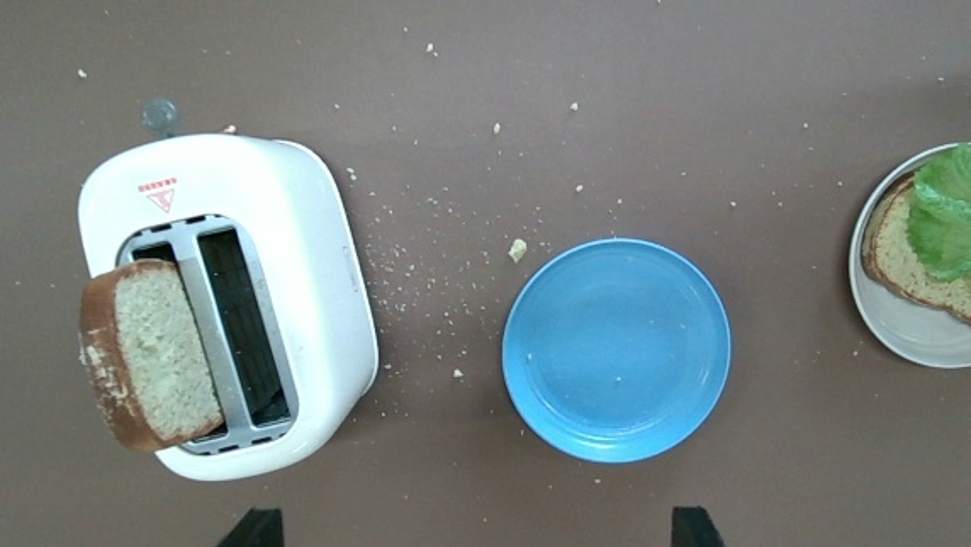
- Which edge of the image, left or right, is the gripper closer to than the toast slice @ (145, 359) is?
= right
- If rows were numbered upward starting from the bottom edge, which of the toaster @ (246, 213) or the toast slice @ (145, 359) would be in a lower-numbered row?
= the toast slice
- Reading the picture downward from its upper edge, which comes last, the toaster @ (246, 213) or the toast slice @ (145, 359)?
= the toast slice
